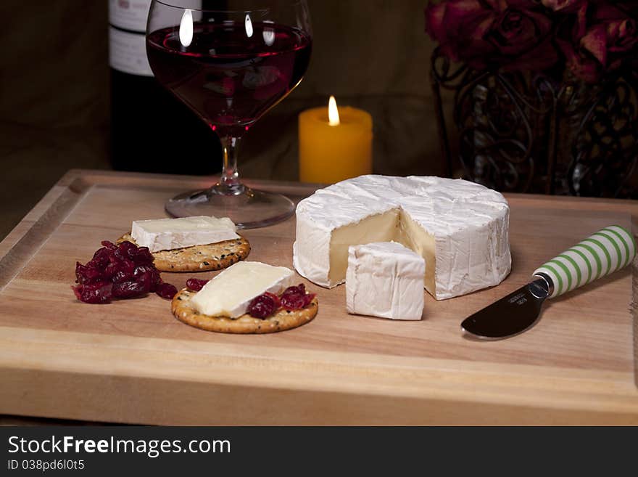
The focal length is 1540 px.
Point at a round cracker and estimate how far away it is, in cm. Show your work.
Location: (243, 320)
Edge pixels: (173, 314), (309, 320)
Size in the image = √((309 - 173)² + (320 - 314)²) = 136 px
True size ≈ 7.1 cm
Depth = focal length × true size / size in the image = 1540 × 7.1 / 136 = 80.4 cm
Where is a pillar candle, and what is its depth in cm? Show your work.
Location: (334, 144)
Edge pixels: (299, 176), (368, 113)
Size in the image = √((368 - 299)² + (176 - 113)²) = 93 px
True size ≈ 6.2 cm
Depth = focal length × true size / size in the image = 1540 × 6.2 / 93 = 102.7 cm
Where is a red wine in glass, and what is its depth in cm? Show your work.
Location: (230, 69)
Edge pixels: (154, 70), (307, 66)
Size in the image = √((307 - 154)² + (70 - 66)²) = 153 px
True size ≈ 9.0 cm
Depth = focal length × true size / size in the image = 1540 × 9.0 / 153 = 90.6 cm
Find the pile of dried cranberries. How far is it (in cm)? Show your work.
Location: (119, 274)
Edge pixels: (75, 276), (174, 286)
Size in the image = √((174 - 75)² + (286 - 276)²) = 100 px
True size ≈ 5.4 cm
Depth = focal length × true size / size in the image = 1540 × 5.4 / 100 = 83.2 cm
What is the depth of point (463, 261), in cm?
84.0
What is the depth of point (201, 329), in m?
0.803
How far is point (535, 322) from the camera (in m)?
0.819
